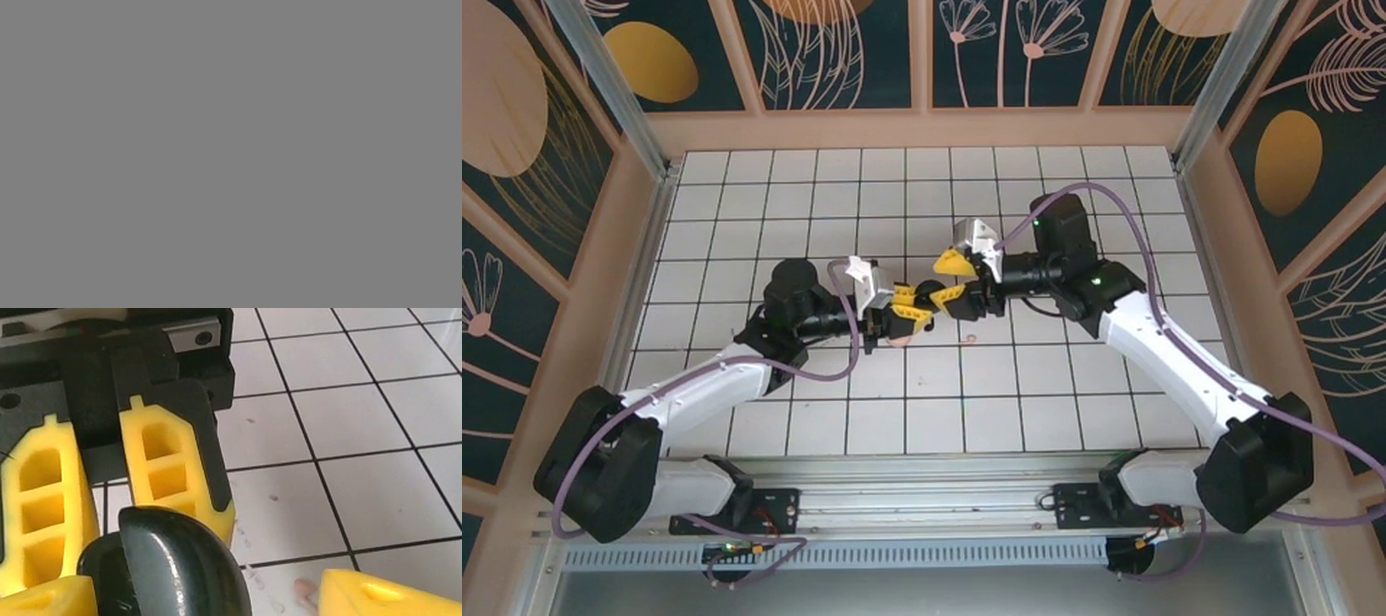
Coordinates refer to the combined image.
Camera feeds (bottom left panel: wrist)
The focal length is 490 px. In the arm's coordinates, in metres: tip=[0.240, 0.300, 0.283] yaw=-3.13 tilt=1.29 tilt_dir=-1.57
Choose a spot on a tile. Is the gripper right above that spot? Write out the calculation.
Tile: pixel (393, 501)
Going straight down, the gripper lands at: (205, 598)
Offset right in the picture ≈ 0.177 m
Offset up in the picture ≈ 0.223 m
Picture right, in the arm's axes = (cos(yaw), sin(yaw)) = (cos(-3.13), sin(-3.13)) = (-1.000, -0.012)
Picture up, in the arm's axes = (-sin(yaw), cos(yaw)) = (0.012, -1.000)
Move = offset right × picture right + offset up × picture up = 0.177 × (-1.000, -0.012) + 0.223 × (0.012, -1.000) = (-0.174, -0.225) m
Goal = tip + move = (0.240, 0.300) + (-0.174, -0.225) = (0.066, 0.075) m
Length of the move = √((-0.174)² + (-0.225)²) = 0.284 m
Lined up (within 0.02 m)? 0.284 ≥ 0.02, so no
